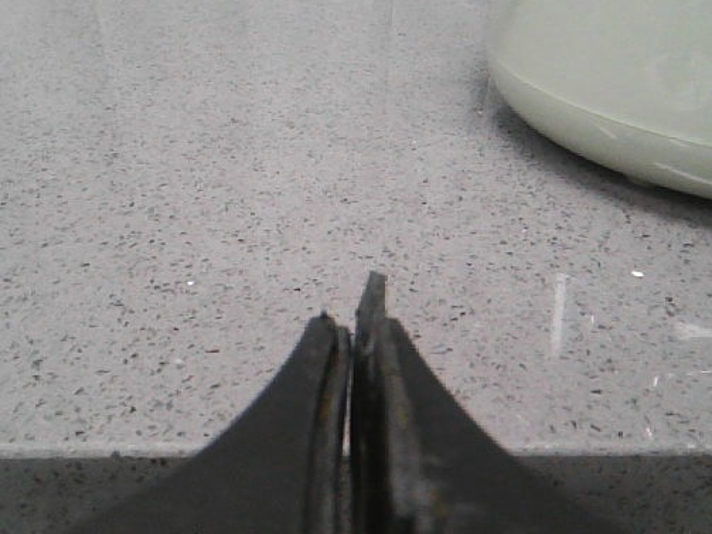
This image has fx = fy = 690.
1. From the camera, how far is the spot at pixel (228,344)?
21.4 cm
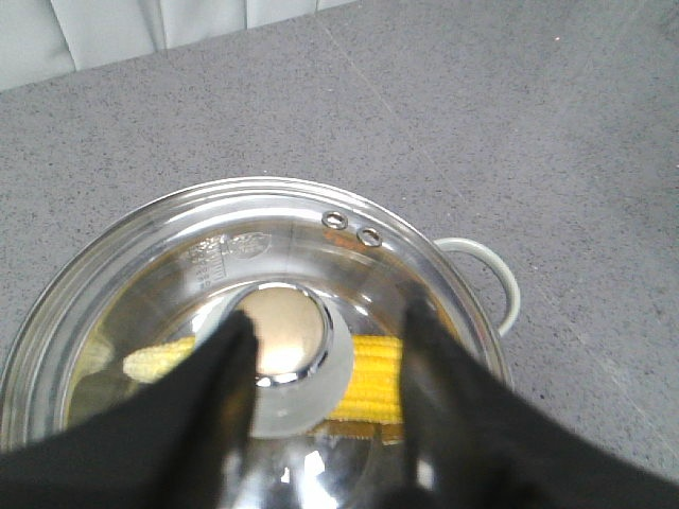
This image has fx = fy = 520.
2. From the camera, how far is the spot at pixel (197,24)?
58.1 cm
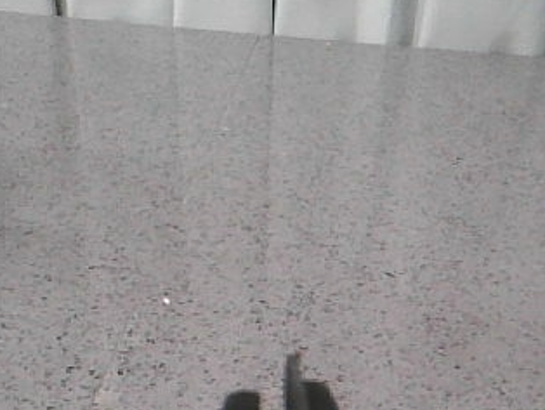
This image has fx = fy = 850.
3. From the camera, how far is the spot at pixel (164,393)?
36.4 cm
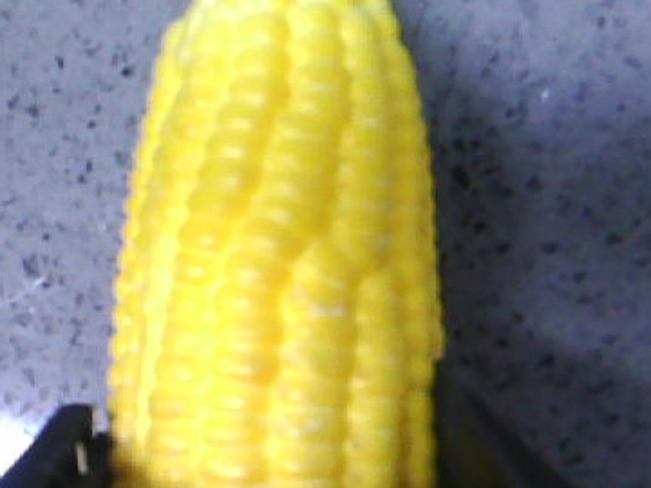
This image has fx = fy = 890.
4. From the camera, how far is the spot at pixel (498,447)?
9.7 cm
